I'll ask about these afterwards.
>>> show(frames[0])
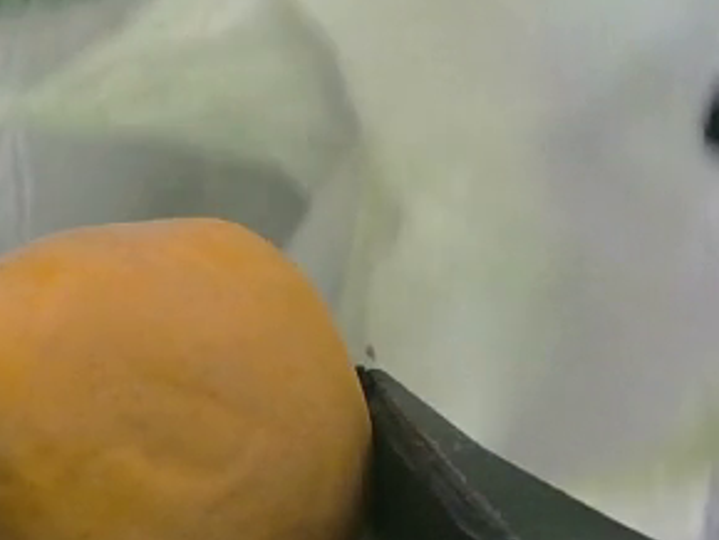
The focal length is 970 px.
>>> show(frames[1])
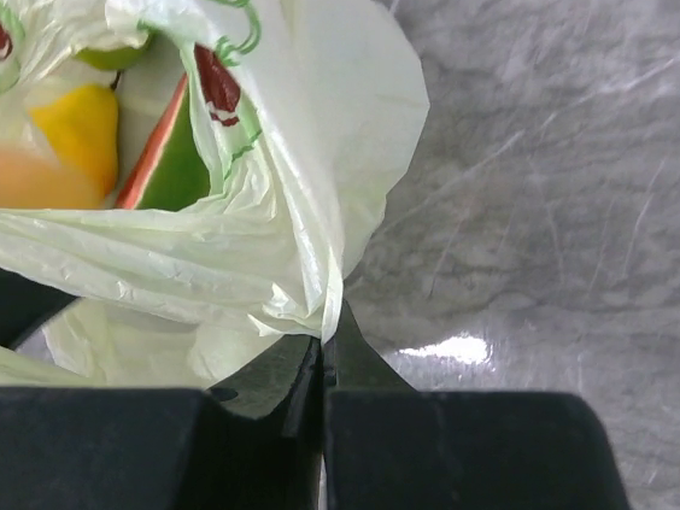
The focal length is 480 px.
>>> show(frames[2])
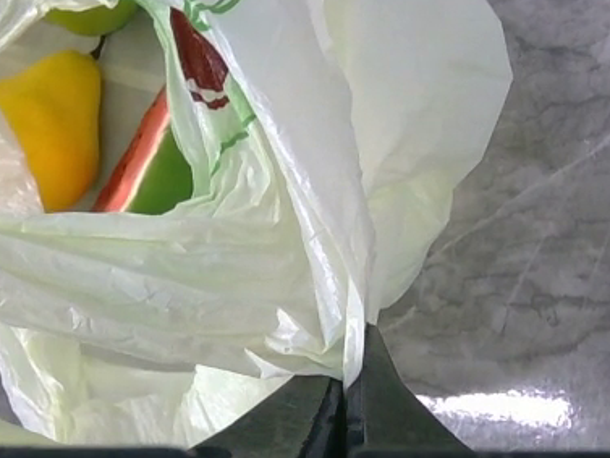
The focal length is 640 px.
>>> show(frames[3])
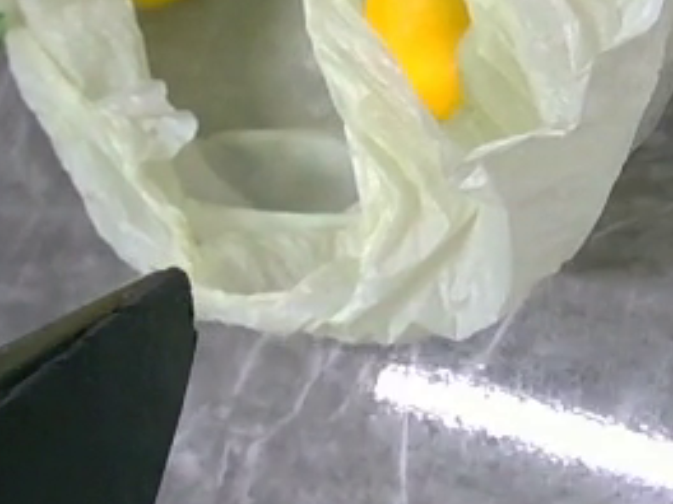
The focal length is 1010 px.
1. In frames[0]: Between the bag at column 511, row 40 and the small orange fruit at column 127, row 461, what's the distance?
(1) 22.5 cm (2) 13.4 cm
(1)
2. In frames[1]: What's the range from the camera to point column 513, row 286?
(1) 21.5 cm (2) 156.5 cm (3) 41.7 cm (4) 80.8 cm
(1)
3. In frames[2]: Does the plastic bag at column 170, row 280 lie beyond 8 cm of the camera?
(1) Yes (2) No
(1)
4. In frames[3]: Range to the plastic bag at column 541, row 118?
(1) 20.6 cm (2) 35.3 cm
(1)
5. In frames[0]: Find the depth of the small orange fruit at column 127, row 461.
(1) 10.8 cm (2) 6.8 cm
(1)
